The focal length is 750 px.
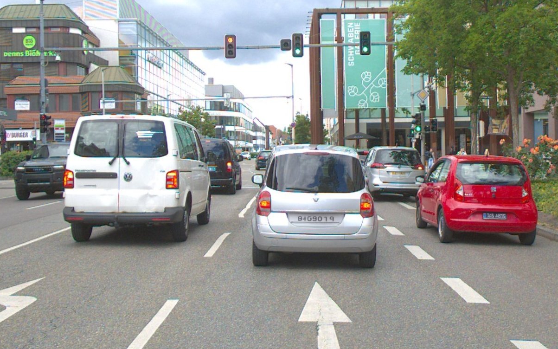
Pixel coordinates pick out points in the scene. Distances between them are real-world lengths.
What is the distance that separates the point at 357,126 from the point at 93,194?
68.7 metres

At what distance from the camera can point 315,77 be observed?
2515 inches

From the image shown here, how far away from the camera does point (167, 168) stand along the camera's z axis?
11.6 m

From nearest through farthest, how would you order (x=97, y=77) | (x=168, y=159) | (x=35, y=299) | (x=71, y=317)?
(x=71, y=317), (x=35, y=299), (x=168, y=159), (x=97, y=77)

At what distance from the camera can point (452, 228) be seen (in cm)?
1225

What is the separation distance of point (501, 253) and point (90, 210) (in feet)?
20.6

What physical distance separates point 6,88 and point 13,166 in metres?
15.0

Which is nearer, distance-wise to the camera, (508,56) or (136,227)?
(136,227)

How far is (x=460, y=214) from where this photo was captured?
12.2 meters

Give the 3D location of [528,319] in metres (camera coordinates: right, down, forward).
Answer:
(2.32, 1.29, 6.92)

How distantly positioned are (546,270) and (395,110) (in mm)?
62305

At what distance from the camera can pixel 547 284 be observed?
872cm

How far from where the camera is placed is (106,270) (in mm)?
9495

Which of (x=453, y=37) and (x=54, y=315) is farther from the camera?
(x=453, y=37)

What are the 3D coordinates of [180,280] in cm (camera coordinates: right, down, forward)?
(-114, 117, 882)

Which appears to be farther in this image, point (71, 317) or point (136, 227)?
point (136, 227)

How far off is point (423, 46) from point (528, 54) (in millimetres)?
3409

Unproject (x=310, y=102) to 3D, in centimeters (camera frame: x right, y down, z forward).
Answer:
(331, -719, 7788)

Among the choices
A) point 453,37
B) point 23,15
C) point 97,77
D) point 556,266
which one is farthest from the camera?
point 23,15

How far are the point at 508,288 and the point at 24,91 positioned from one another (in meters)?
70.5

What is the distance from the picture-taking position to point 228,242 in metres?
12.2

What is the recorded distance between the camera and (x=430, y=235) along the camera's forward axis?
44.9 feet

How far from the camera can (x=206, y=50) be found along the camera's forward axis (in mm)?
34296
